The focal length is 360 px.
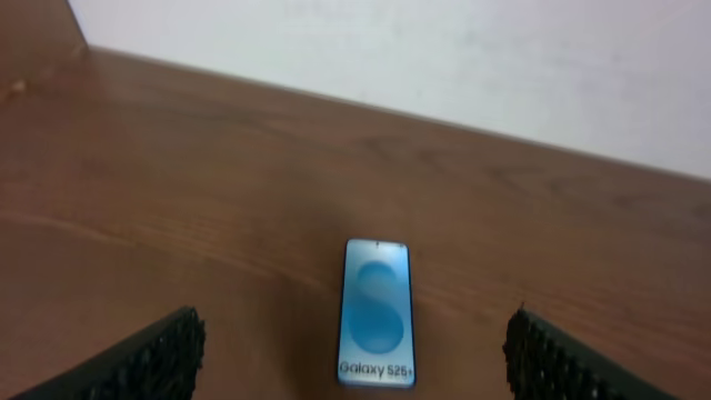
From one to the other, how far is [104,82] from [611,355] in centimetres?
78.5

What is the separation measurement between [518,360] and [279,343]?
0.989 ft

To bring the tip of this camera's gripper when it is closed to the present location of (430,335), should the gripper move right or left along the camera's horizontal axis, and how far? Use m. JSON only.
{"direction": "right", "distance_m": 0.076}

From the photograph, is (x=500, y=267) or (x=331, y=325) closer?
(x=331, y=325)

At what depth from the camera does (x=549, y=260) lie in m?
0.456

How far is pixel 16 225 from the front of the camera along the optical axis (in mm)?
392

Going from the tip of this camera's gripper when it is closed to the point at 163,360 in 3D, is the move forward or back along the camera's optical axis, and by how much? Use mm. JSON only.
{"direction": "back", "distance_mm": 18}

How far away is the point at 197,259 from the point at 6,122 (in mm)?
357

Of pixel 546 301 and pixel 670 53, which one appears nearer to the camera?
pixel 546 301

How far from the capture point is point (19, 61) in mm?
527

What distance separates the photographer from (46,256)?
1.227ft

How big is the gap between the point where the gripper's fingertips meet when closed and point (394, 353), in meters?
0.281

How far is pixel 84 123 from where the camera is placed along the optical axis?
503 mm

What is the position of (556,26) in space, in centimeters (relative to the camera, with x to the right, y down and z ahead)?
(26.7, -23.5, 48.2)

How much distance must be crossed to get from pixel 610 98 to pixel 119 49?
812mm

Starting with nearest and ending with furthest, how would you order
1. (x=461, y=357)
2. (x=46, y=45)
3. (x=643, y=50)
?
(x=461, y=357) → (x=643, y=50) → (x=46, y=45)

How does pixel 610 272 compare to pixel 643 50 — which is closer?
pixel 610 272

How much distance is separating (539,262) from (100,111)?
64.5cm

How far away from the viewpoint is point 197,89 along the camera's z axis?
1.925ft

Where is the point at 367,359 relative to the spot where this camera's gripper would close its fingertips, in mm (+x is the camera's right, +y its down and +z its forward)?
(9, 118, 248)

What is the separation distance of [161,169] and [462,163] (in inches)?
16.80

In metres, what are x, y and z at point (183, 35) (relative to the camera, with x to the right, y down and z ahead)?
(-0.284, -0.269, 0.582)

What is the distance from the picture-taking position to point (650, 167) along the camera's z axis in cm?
61.1

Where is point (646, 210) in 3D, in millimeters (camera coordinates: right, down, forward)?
(435, 16, 540)

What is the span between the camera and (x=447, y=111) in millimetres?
607

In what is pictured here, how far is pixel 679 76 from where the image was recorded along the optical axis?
0.505 meters

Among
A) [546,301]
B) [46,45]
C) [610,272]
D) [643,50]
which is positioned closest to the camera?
[546,301]
